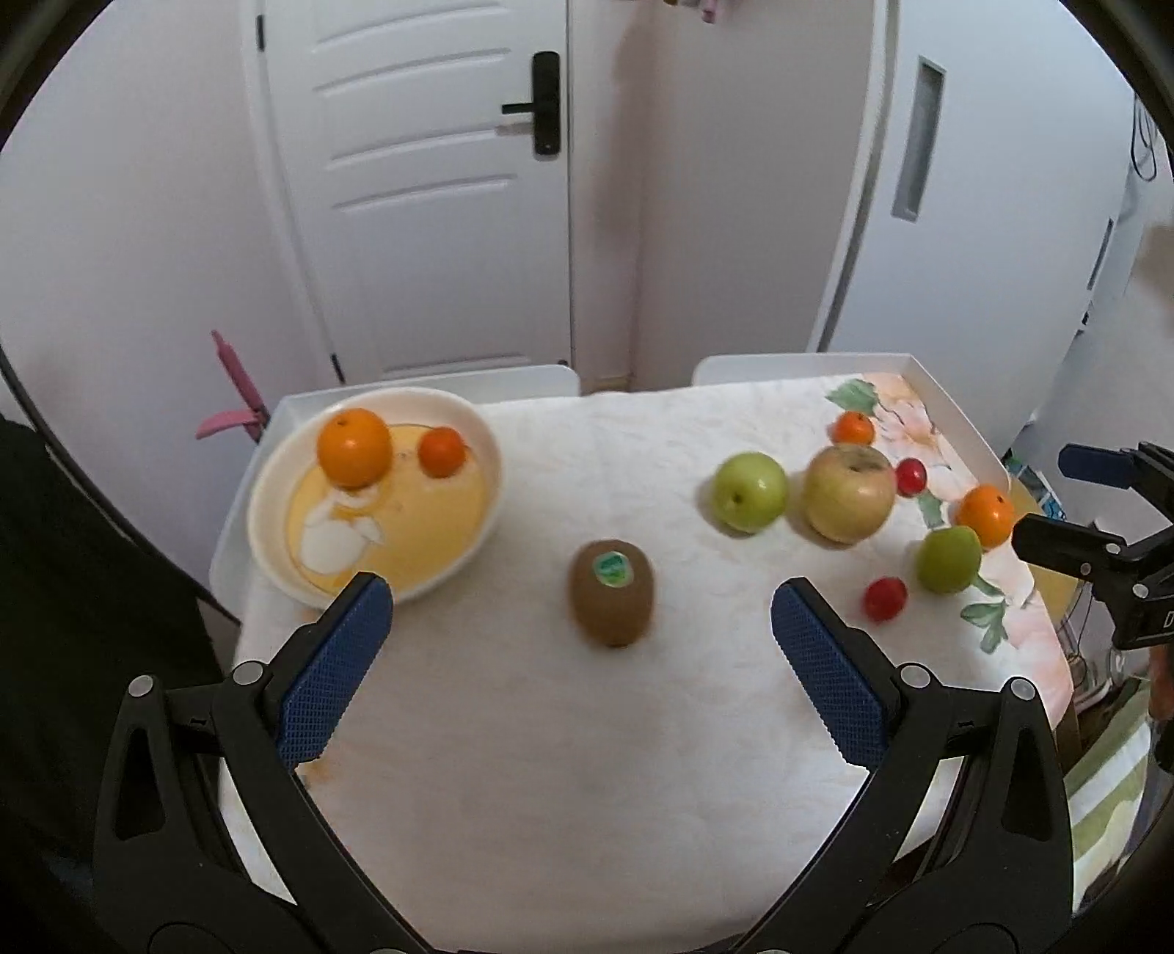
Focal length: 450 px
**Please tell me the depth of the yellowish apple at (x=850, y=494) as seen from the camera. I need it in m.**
~0.252 metres

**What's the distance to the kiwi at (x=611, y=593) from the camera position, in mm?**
~232 millimetres

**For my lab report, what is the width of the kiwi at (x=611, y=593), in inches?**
~1.9 inches

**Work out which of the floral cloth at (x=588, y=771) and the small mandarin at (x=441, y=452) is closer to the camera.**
the floral cloth

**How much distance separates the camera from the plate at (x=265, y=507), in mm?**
~271 millimetres

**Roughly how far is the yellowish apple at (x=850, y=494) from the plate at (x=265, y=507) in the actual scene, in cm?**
~40.4 centimetres

